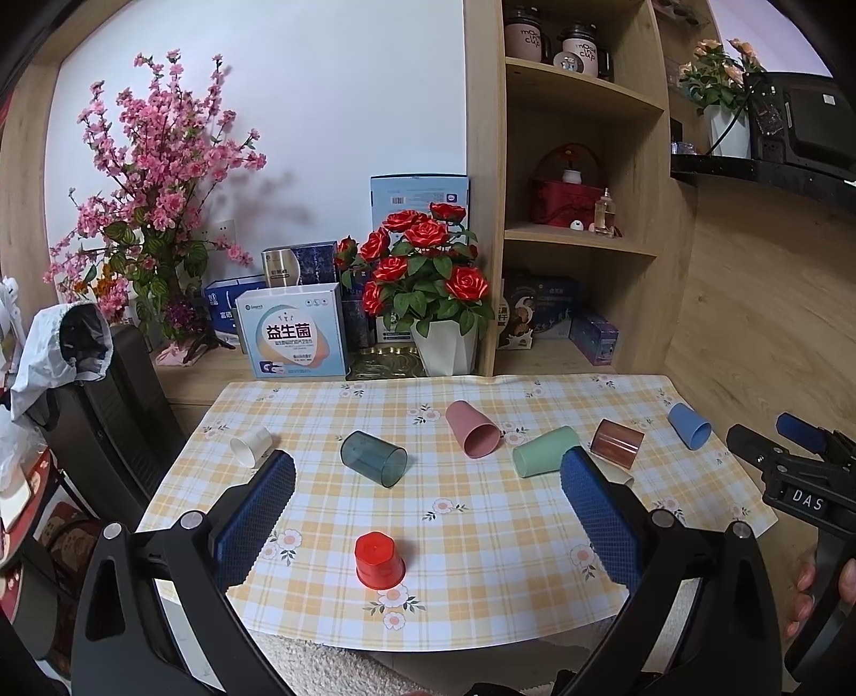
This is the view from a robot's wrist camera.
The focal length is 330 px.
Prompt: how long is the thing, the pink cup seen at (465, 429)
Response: 0.114 meters

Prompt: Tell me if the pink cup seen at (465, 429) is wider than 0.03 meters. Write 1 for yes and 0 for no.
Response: 1

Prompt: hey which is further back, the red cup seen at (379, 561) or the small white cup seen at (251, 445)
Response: the small white cup

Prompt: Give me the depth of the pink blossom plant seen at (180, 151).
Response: 0.604 meters

